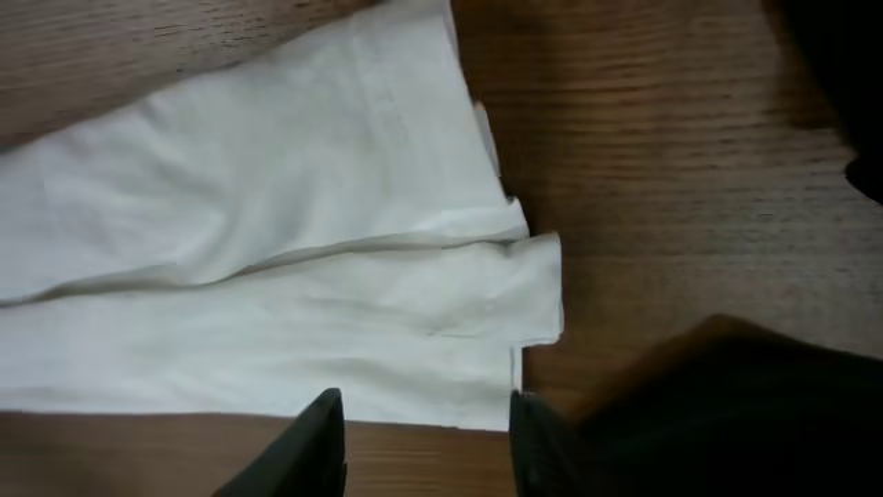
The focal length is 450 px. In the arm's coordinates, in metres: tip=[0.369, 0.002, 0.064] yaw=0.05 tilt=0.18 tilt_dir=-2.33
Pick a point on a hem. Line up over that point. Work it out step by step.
Hem: at (537, 332)
Going straight down, the gripper lands at: (465, 237)
Gap right in the picture ≈ 0.028 m
Gap up in the picture ≈ -0.034 m
Picture right, in the arm's axes = (cos(yaw), sin(yaw)) = (cos(0.05), sin(0.05)) = (0.999, 0.050)
Picture up, in the arm's axes = (-sin(yaw), cos(yaw)) = (-0.050, 0.999)
Move = gap right · picture right + gap up · picture up = 0.028 · (0.999, 0.050) + (-0.034) · (-0.050, 0.999) = (0.030, -0.033) m
Goal = tip + move = (0.369, 0.002) + (0.030, -0.033) = (0.399, -0.031) m
Length of the move = √(0.030² + (-0.033)²) = 0.045 m
Lined up to begin with (within 0.02 m)? 0.045 ≥ 0.02, so no
